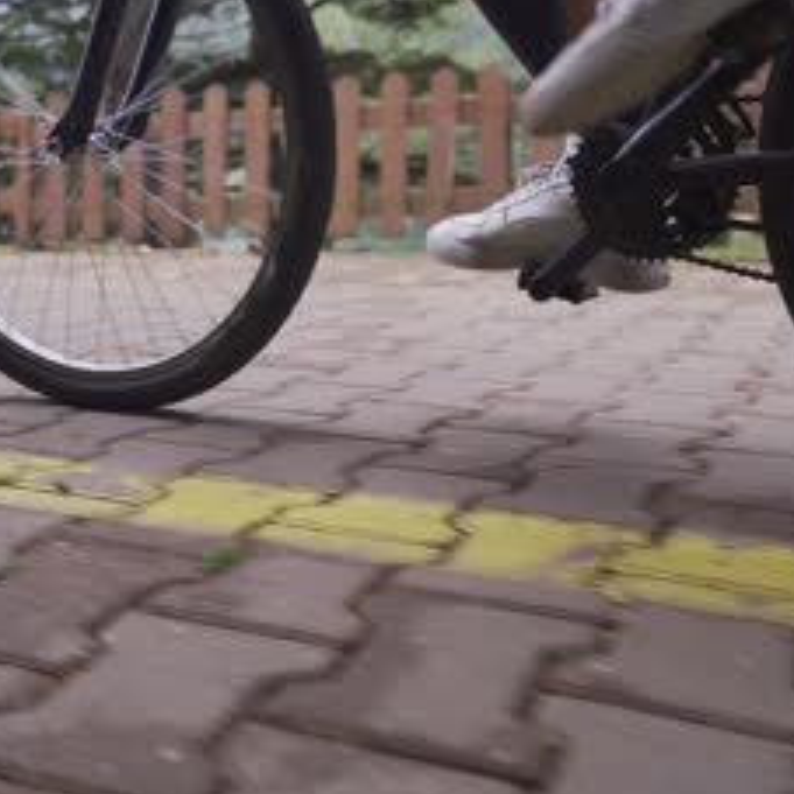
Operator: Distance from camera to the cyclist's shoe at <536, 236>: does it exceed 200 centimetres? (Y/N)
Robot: N
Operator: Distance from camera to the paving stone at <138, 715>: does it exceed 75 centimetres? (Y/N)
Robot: Y
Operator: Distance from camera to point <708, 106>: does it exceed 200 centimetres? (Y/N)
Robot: N
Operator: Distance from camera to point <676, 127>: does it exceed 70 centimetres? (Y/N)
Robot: Y
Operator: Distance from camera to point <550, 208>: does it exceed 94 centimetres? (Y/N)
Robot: Y
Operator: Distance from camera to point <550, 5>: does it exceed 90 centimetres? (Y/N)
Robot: Y
